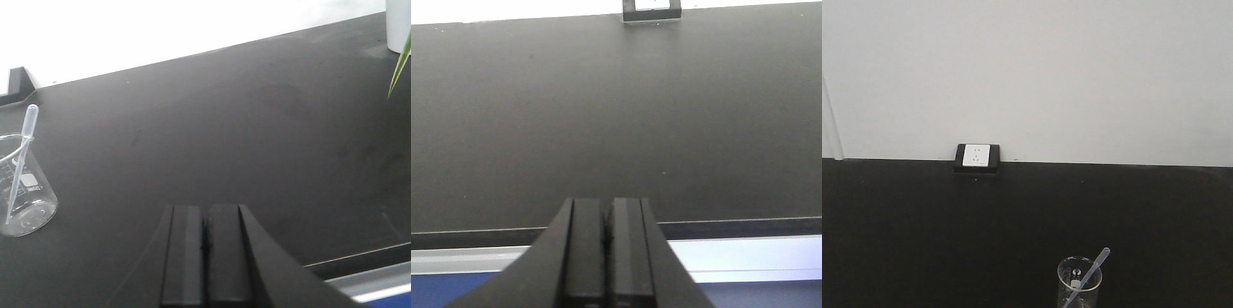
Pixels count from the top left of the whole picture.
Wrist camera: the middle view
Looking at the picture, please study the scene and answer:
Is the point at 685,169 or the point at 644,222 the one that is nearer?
the point at 644,222

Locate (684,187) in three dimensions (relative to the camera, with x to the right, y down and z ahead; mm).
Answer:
(72, 46, 306)

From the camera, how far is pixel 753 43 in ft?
1.984

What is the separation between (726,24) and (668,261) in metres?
0.732

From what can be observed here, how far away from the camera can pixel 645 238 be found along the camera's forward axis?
0.293 ft

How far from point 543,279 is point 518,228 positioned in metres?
0.227

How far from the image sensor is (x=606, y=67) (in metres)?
0.558

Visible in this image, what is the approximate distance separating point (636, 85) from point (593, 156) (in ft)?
0.594

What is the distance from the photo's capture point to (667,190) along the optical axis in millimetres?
304

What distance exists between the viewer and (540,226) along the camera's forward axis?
0.281 m

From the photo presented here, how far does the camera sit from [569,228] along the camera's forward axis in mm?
94

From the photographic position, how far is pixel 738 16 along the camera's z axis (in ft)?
2.476

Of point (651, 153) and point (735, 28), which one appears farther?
point (735, 28)

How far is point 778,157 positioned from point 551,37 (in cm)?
55.7

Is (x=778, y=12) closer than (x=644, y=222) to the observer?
No

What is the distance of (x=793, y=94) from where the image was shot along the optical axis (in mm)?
437

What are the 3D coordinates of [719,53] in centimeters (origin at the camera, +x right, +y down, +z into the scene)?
(19.8, -15.5, 57.4)
